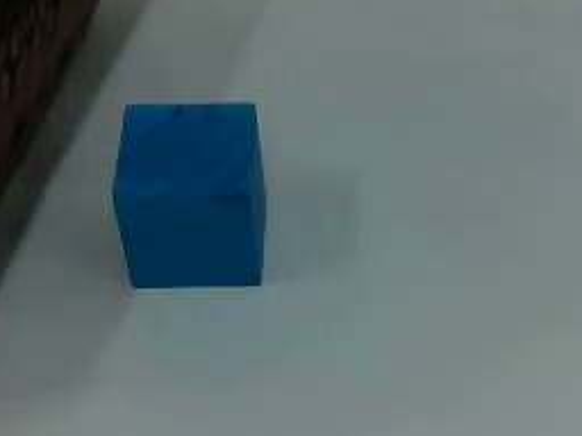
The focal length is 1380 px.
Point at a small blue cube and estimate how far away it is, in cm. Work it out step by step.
Position in the image: (192, 173)
Opposite edges: (189, 105), (189, 284)
Span in the image = 284 − 105 = 179 px
Real span ≈ 6.4 cm
Depth = focal length × real span ÷ span in the image = 1380 × 6.4 ÷ 179 = 49.3 cm
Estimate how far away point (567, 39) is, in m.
0.593
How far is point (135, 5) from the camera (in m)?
0.601
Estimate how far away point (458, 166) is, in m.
0.541
